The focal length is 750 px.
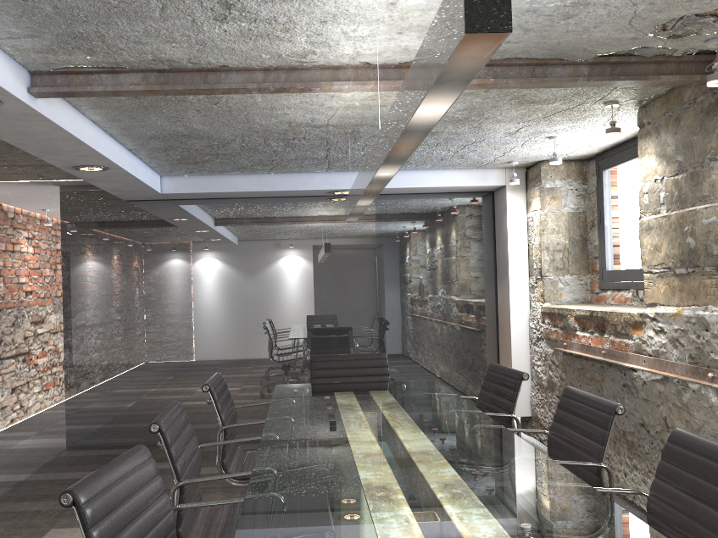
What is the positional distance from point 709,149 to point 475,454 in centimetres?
186

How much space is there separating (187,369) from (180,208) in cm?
133

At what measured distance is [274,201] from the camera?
6.23m

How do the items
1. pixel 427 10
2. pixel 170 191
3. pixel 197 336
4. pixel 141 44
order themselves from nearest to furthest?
pixel 427 10 → pixel 141 44 → pixel 170 191 → pixel 197 336

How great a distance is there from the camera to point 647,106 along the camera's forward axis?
3916mm

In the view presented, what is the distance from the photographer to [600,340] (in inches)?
178

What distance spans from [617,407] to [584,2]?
4.36 ft

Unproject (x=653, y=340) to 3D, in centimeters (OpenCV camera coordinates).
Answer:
(149, 36, 385)

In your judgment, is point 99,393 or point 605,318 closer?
point 605,318

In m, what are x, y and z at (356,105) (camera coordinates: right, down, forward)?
(-0.01, -0.81, 3.75)

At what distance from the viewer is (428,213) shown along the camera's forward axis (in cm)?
630

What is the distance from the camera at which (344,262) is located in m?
6.26

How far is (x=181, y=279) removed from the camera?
6.15m

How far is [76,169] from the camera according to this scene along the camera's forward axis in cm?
450

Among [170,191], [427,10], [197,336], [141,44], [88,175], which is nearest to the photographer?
[427,10]

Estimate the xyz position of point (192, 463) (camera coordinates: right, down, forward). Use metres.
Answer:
(-0.59, 0.68, 2.62)

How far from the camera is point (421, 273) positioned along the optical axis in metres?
6.28

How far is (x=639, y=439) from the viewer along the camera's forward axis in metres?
4.08

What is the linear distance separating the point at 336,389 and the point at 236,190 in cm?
236

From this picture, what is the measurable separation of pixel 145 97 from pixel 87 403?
346cm

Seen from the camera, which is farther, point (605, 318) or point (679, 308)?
point (605, 318)

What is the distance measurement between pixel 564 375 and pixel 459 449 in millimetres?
2909
